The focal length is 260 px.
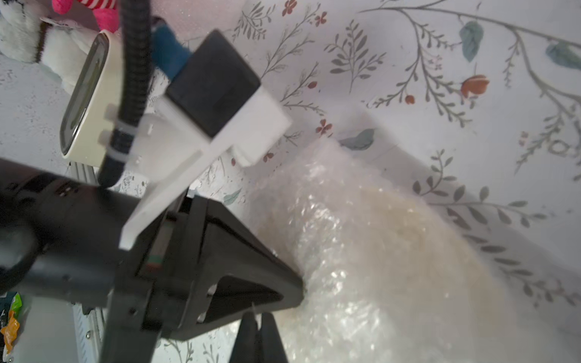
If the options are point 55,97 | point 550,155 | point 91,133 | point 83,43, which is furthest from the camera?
point 55,97

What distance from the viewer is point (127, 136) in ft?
0.300

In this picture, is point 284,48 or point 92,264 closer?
point 92,264

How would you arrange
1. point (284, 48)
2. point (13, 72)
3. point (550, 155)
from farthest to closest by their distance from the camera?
point (13, 72), point (284, 48), point (550, 155)

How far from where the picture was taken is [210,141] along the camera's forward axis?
0.308 feet

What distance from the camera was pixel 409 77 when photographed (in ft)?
0.572

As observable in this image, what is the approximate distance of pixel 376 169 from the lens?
17.3 centimetres

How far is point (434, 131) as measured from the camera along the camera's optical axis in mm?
160

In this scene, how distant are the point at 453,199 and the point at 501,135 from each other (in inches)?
1.44

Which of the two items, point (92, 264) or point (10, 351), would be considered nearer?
point (92, 264)

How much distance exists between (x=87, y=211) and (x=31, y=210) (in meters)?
0.020

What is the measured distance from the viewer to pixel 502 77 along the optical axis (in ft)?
0.489

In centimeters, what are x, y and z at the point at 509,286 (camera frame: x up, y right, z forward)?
(-4.5, 9.9, 13.0)

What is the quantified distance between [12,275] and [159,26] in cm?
10.2

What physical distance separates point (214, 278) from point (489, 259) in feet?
0.432

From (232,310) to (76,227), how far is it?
8.6 centimetres

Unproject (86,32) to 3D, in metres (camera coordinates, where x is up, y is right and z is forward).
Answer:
(0.250, -0.366, 0.413)

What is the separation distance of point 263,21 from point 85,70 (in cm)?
33.2

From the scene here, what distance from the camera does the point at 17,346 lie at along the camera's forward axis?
0.552 meters

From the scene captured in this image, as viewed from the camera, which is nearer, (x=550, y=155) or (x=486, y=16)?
(x=550, y=155)

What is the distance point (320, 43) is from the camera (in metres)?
0.219

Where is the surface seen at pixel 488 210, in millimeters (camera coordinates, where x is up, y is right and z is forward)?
(-14, 96, 140)

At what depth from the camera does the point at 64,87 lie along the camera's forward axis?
42.6 cm
